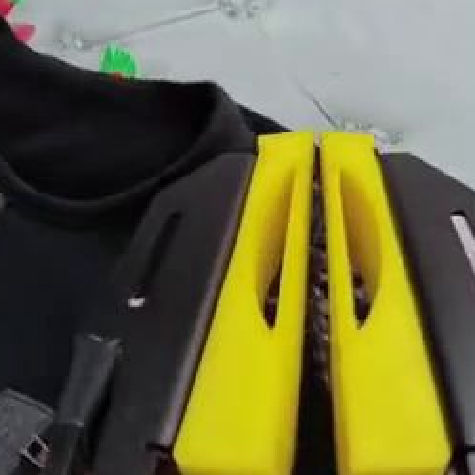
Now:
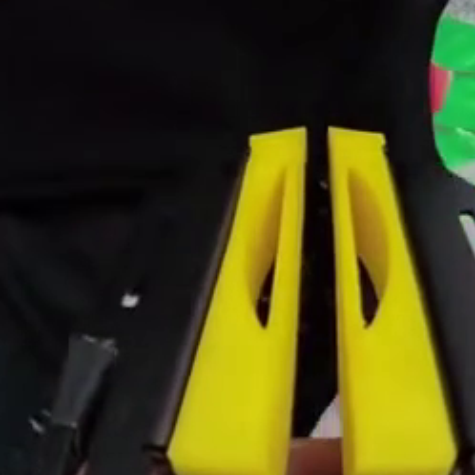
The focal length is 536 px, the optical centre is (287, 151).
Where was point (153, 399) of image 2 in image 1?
on the gripper
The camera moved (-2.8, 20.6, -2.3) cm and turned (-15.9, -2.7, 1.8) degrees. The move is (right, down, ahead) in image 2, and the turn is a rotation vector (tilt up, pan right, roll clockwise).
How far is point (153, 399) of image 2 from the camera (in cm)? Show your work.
Match in image 1: it moves with the camera, so can't triangulate
Estimated depth ≈ 6.5 cm
